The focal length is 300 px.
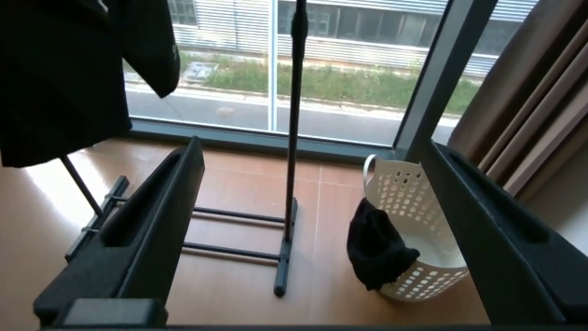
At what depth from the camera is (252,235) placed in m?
1.056

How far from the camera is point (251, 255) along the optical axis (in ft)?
3.237

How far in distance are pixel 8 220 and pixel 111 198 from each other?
1.344 ft

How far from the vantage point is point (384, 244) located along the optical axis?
850 millimetres

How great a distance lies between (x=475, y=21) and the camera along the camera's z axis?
93.5 cm

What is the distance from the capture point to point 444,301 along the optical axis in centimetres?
93.3

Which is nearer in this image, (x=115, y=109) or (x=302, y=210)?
(x=115, y=109)

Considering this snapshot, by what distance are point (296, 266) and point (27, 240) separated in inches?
37.57

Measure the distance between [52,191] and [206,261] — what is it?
2.424 feet

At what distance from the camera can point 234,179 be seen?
123.2 centimetres

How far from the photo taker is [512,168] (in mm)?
1135

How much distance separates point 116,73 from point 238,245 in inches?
25.06

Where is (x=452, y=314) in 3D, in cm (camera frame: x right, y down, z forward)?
(48.7, 45.9, 92.1)

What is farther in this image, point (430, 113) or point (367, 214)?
point (430, 113)

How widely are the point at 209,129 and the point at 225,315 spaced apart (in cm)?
84.2

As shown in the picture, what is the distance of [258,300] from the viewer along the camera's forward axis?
90.2 centimetres

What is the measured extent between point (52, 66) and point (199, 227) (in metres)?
0.667

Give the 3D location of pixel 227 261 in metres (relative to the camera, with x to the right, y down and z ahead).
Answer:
(-0.217, 0.315, 0.982)

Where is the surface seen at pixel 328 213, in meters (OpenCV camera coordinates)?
(0.131, 0.185, 1.151)

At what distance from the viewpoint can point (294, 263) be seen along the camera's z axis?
0.995 m
